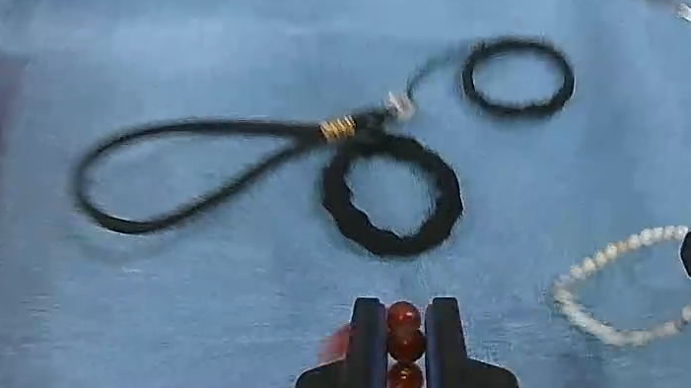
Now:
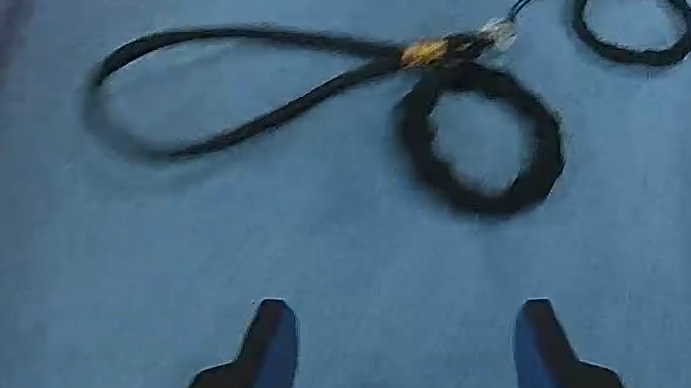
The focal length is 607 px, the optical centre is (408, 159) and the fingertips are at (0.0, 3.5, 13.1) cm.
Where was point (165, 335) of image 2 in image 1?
[150, 379]
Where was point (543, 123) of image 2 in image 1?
[443, 175]
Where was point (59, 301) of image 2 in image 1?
[62, 360]
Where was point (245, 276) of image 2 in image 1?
[208, 324]
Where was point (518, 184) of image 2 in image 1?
[425, 228]
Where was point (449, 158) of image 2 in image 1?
[365, 212]
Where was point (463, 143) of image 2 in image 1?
[375, 199]
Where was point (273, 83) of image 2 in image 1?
[217, 164]
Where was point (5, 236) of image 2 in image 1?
[13, 307]
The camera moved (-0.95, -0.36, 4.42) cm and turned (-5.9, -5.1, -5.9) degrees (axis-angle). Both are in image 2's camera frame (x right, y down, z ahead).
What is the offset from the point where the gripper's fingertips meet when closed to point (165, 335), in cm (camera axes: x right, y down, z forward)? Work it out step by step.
Same point in image 1: (150, 379)
Lens distortion: too large to triangulate
Depth ~ 14.5 cm
Right of the camera ~ -6.4 cm
Down from the camera ~ 4.6 cm
Offset = (right, down, depth) - fingertips = (-6.4, 4.6, 14.5) - (0.0, 3.5, 13.1) = (-6.4, 1.1, 1.4) cm
Is that point where the fingertips would close? no
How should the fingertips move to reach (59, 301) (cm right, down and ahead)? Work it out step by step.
Same point in image 1: (62, 360)
Lens distortion: too large to triangulate
Depth ~ 14.1 cm
Right of the camera ~ -9.4 cm
Down from the camera ~ 3.8 cm
Offset = (right, down, depth) - fingertips = (-9.4, 3.8, 14.1) - (0.0, 3.5, 13.1) = (-9.4, 0.3, 1.0) cm
Is that point where the fingertips would close? no
